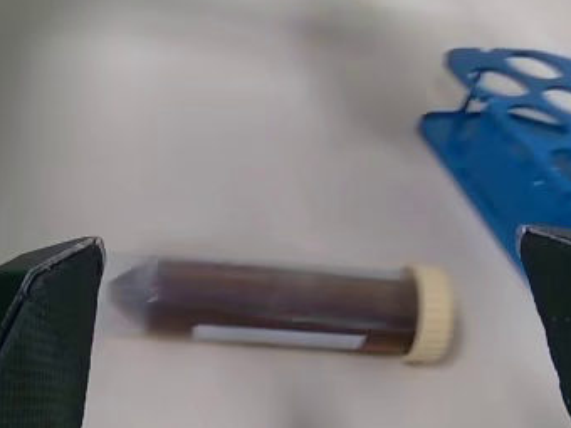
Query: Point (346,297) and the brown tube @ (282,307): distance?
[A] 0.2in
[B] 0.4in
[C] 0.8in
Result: [C]
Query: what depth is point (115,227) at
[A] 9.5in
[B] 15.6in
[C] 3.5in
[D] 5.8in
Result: [A]
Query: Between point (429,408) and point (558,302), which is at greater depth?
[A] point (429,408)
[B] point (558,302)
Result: [A]
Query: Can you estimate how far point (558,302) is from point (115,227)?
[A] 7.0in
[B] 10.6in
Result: [A]
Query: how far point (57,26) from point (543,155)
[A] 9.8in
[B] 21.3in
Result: [A]
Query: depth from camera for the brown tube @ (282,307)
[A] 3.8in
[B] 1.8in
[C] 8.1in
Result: [C]
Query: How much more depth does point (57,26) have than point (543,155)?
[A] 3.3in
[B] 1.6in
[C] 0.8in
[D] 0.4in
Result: [A]
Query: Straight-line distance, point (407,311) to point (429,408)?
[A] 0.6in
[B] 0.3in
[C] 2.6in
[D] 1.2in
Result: [D]
